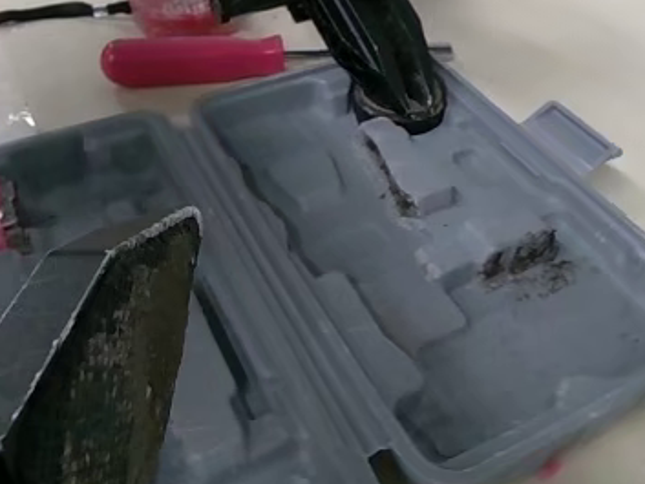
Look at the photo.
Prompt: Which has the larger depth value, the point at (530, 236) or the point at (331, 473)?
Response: The point at (530, 236).

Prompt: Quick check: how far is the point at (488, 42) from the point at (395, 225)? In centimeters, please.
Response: 14.8 cm.

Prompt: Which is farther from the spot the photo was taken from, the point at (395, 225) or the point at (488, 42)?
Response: The point at (488, 42).

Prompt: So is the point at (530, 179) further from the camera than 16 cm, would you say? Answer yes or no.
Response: Yes.

